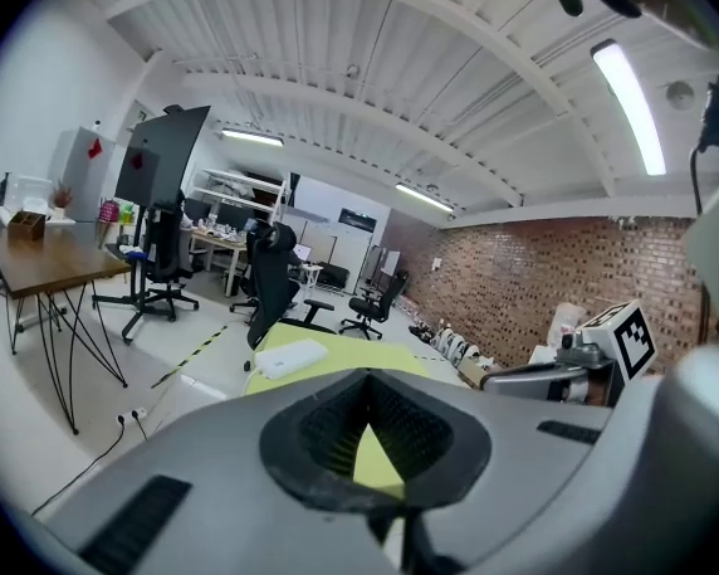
Give me the range from the camera to point [493, 218]. 2.85 meters
What's the straight distance from point [306, 169] over to point [401, 264]? 4.08 meters
what's the real distance point [298, 191] to point [255, 162] 1.87 meters
Does the camera see point [401, 264] from a shorter distance than point [322, 155]? Reply YES or NO. NO
